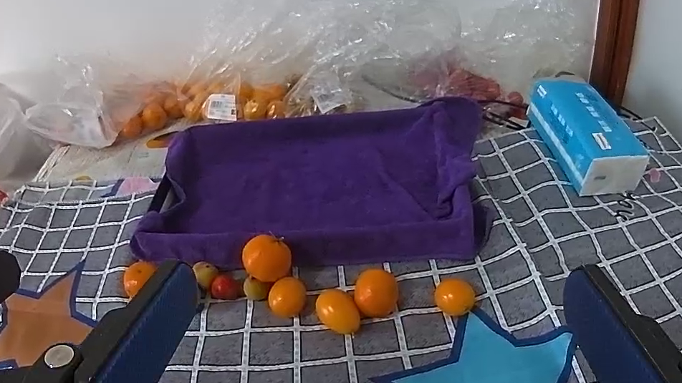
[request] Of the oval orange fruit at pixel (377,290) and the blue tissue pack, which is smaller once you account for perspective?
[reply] The oval orange fruit
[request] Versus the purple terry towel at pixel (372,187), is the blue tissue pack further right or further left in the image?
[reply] Right
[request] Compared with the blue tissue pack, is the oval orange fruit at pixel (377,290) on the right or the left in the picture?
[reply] Left
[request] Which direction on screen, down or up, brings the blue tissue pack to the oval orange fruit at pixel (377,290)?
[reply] Down
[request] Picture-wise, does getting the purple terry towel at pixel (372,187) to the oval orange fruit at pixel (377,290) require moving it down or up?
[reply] Down
